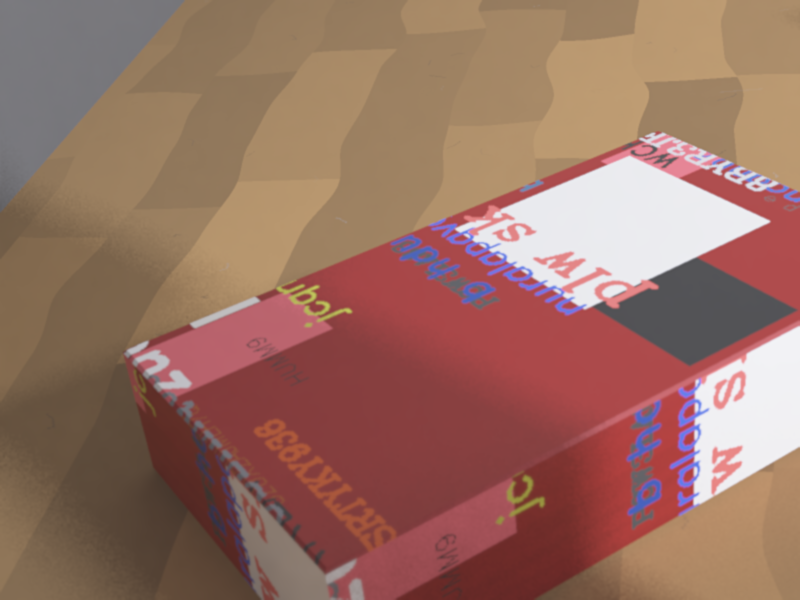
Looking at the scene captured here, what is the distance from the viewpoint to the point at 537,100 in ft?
1.574

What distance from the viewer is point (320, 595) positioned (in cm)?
23.9

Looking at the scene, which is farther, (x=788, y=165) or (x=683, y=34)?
(x=683, y=34)

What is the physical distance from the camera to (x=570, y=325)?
11.36 inches

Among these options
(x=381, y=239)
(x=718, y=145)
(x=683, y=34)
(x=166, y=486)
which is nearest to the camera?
(x=166, y=486)

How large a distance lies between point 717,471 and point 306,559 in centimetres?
9.8

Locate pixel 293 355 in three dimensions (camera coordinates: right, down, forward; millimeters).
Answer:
(-24, 12, 290)

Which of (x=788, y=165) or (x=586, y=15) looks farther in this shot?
(x=586, y=15)

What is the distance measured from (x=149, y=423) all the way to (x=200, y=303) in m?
0.084

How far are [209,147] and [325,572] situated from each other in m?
0.271

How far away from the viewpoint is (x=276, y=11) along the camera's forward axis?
1.950 ft

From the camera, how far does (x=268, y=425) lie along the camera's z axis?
26.9 centimetres

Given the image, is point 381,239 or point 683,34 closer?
point 381,239

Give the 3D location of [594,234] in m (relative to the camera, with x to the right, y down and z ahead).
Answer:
(0.048, -0.016, 0.321)

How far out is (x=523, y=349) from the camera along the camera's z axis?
0.283 metres

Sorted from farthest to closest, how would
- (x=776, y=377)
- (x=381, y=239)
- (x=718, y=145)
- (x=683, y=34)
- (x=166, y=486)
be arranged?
(x=683, y=34), (x=718, y=145), (x=381, y=239), (x=166, y=486), (x=776, y=377)

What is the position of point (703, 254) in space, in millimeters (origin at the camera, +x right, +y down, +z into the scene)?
(71, -11, 308)

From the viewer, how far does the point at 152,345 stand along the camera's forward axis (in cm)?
30.0

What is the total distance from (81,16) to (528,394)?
0.313 meters

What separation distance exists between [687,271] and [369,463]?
9.4cm

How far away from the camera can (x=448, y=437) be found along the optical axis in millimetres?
260

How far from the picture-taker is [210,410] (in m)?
0.276

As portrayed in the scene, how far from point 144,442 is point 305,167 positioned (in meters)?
0.152
